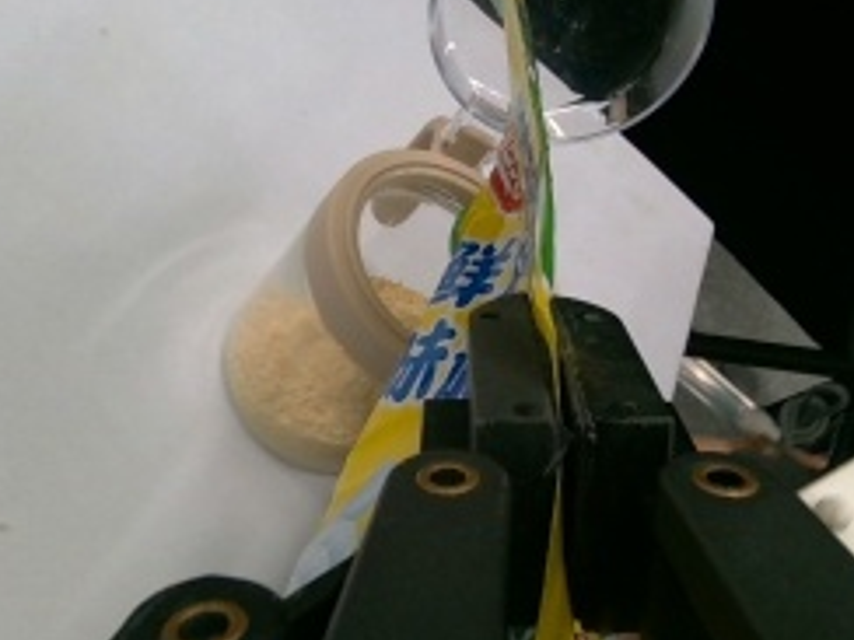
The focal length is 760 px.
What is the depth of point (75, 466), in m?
0.235
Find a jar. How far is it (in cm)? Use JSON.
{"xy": [330, 313], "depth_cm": 21.0}
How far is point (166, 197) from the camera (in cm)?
28.9
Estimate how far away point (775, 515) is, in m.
0.069
